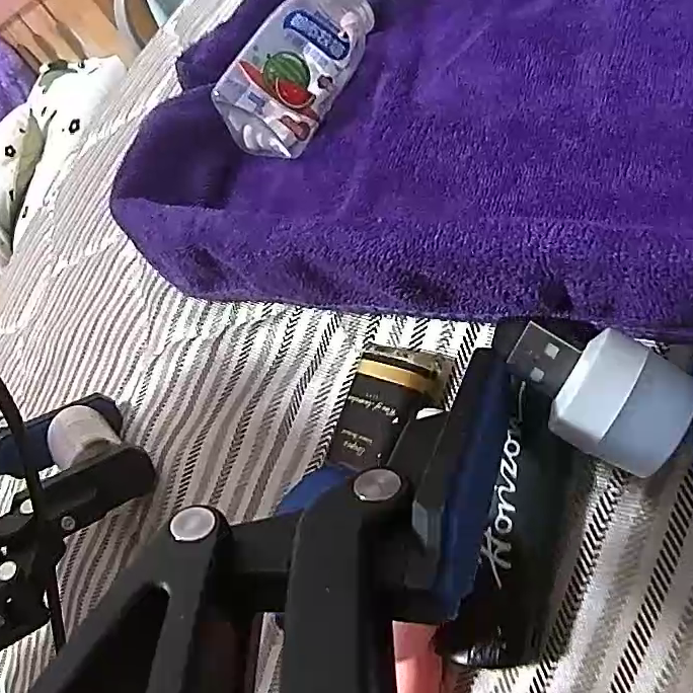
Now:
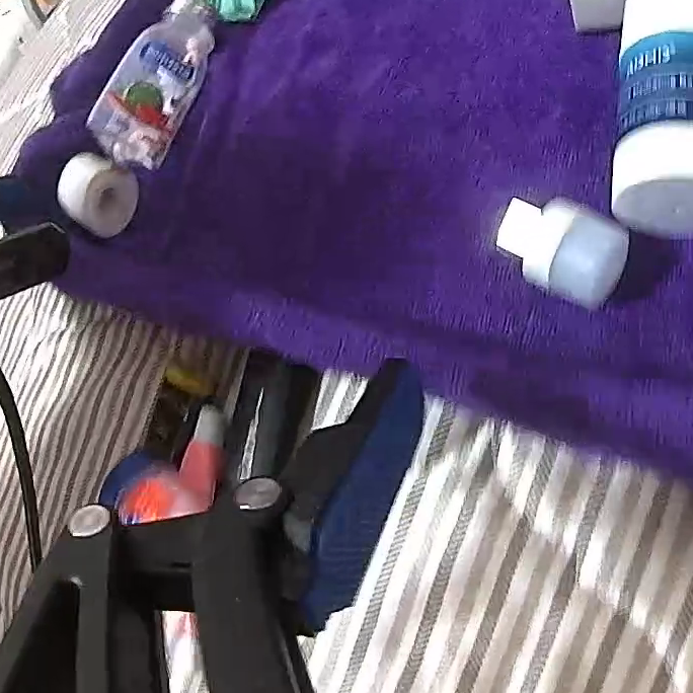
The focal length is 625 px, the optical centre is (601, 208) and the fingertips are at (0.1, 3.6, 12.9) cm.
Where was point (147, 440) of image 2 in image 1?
[331, 458]
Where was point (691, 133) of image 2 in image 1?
out of view
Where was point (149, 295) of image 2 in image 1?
[330, 261]
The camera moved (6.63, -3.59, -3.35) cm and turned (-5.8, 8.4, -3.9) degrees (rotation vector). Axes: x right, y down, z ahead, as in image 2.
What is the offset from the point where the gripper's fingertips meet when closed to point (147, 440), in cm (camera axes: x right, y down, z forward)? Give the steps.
In image 1: (331, 458)
Lens distortion: too large to triangulate
Estimated depth ≈ 16.0 cm
Right of the camera ≈ -15.5 cm
Down from the camera ≈ 7.9 cm
From the fingertips = (right, down, depth) − fingertips = (-15.5, 7.9, 16.0) − (0.1, 3.6, 12.9) = (-15.6, 4.3, 3.1) cm
Between the fingers? no
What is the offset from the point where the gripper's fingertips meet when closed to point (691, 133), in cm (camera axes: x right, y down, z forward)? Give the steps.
In image 1: out of view, so can't triangulate
Estimated depth ≈ 15.6 cm
Right of the camera = (x − centre x) × depth ÷ focal length = (691 − 601) × 15.6 ÷ 625 = 2.2 cm
Down from the camera = (y − centre y) × depth ÷ focal length = (133 − 208) × 15.6 ÷ 625 = -1.9 cm
From the fingertips = (right, down, depth) − fingertips = (2.2, -1.9, 15.6) − (0.1, 3.6, 12.9) = (2.1, -5.5, 2.7) cm
Between the fingers? no
